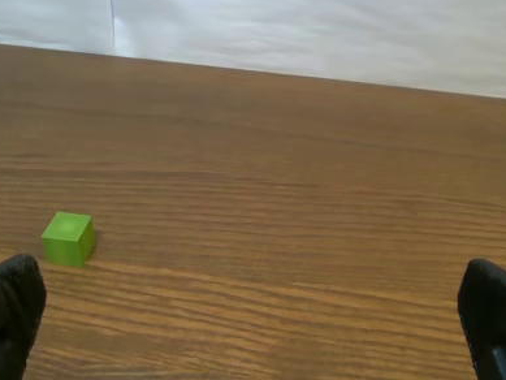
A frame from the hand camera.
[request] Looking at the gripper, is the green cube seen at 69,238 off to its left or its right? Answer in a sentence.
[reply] In this image, the green cube seen at 69,238 sits on the gripper's left.
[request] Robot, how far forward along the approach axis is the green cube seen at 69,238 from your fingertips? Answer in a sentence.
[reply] The remaining forward travel before the fingers are even with the green cube seen at 69,238 is 13.4 cm.
